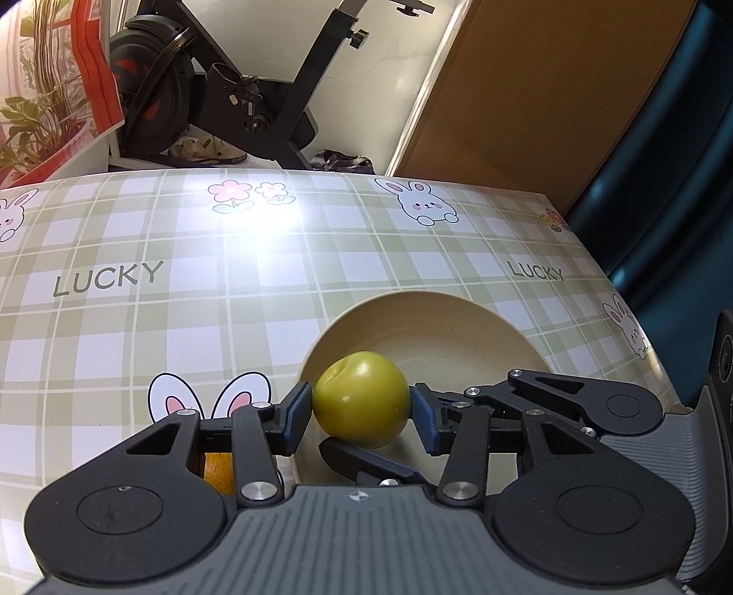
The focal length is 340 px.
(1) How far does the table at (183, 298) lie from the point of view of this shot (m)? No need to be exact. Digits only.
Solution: 0.21
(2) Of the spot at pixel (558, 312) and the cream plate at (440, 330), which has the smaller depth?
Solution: cream plate at (440, 330)
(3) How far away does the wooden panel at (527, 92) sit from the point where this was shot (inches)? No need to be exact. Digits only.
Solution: 15
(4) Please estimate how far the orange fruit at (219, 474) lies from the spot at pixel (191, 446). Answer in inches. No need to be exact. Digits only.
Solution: 2
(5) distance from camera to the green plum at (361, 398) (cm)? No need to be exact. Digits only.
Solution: 14
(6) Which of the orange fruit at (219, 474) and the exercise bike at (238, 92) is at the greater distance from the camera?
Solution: exercise bike
